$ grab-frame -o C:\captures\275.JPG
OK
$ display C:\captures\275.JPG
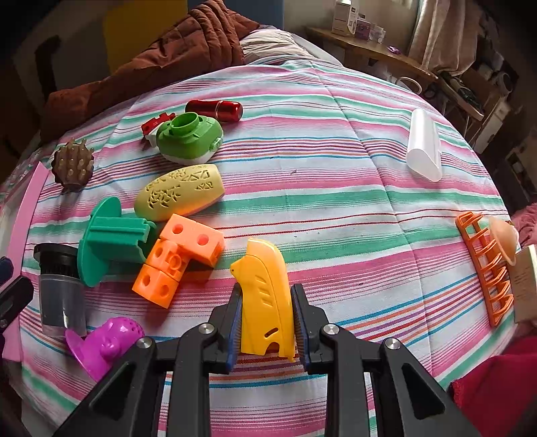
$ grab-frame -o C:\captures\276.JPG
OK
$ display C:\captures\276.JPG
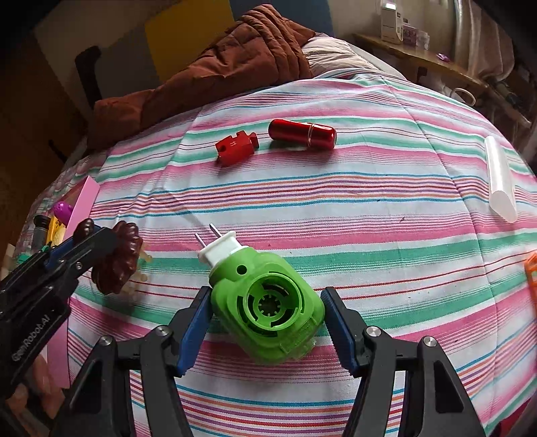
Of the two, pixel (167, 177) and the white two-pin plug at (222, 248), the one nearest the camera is the white two-pin plug at (222, 248).
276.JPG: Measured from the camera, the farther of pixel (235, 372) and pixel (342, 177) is pixel (342, 177).
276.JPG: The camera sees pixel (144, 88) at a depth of 0.637 meters.
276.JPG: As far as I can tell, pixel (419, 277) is 0.119 meters from the camera.
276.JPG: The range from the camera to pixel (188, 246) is 0.167 meters.
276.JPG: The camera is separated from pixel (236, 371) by 0.112 meters.
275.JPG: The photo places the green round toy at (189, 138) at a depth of 0.154 meters.
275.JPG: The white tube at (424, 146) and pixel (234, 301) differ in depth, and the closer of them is pixel (234, 301).
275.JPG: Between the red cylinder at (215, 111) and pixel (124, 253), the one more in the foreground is pixel (124, 253).
